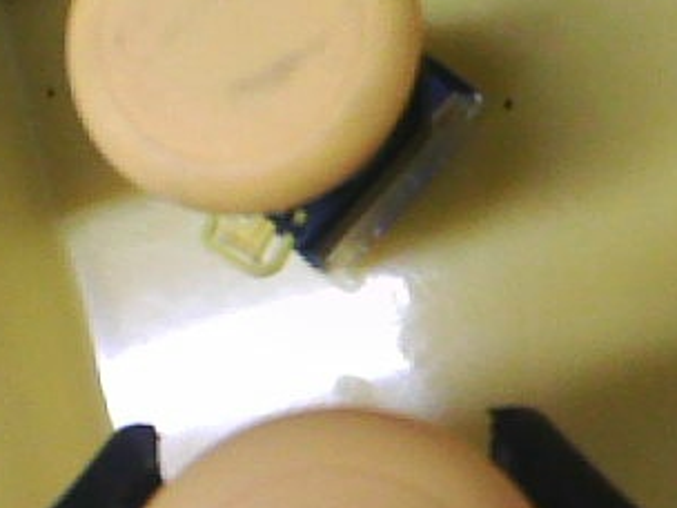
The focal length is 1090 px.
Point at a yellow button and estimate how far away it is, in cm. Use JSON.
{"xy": [248, 27], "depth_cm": 11.5}
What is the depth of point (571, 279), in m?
0.179
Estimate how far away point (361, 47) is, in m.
0.113
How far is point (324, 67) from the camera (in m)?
0.113
